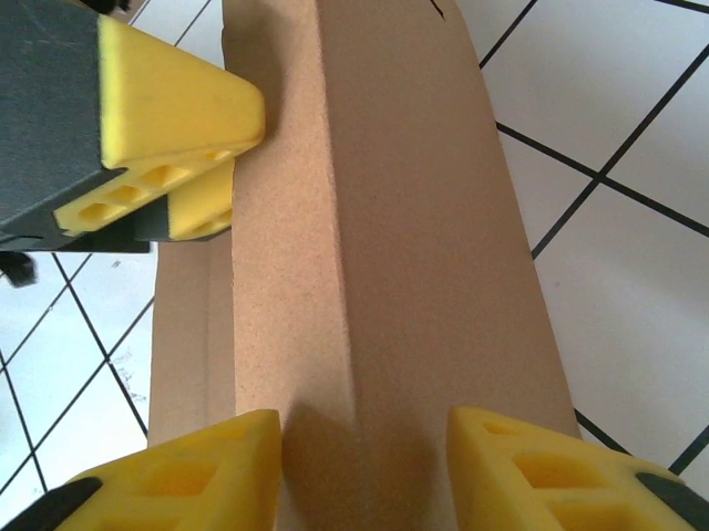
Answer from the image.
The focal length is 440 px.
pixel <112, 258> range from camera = 37.4 centimeters
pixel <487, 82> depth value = 26.3 centimeters
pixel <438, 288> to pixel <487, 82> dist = 19.1 centimeters
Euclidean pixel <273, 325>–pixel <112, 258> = 32.9 centimeters
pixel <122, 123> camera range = 9.6 centimeters
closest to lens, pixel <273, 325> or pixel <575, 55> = Pixel <273, 325>
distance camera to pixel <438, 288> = 12.5 centimeters
